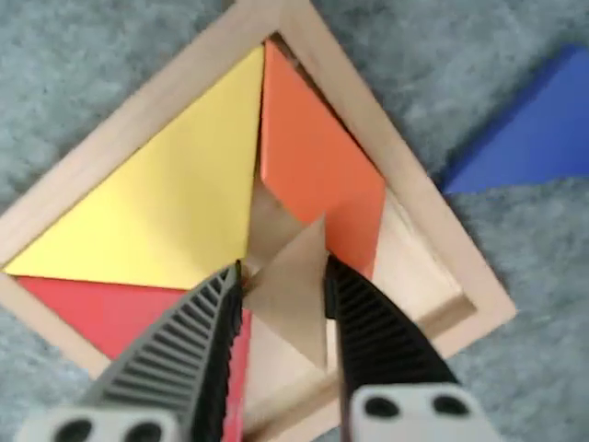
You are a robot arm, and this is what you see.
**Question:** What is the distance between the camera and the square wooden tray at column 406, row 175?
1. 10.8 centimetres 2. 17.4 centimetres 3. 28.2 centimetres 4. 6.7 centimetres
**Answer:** 1

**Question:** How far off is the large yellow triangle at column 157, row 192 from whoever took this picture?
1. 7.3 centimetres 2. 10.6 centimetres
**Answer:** 2

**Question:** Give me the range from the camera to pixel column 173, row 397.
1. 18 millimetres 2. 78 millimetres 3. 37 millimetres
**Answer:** 2

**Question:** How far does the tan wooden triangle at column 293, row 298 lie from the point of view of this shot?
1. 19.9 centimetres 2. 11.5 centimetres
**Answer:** 2

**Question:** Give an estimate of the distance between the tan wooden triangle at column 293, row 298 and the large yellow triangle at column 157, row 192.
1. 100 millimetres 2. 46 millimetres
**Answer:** 2

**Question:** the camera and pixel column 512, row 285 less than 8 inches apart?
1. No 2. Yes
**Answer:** 2

